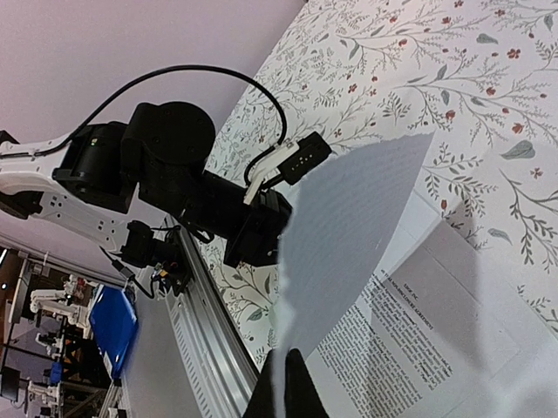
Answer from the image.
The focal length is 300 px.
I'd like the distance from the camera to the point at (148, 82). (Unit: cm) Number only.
63.6
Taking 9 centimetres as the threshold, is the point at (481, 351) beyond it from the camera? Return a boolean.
True
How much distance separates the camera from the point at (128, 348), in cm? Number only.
71.0
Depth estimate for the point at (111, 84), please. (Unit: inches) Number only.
23.6
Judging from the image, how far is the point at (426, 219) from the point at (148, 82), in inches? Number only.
26.6
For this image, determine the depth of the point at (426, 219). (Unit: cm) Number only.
25.4
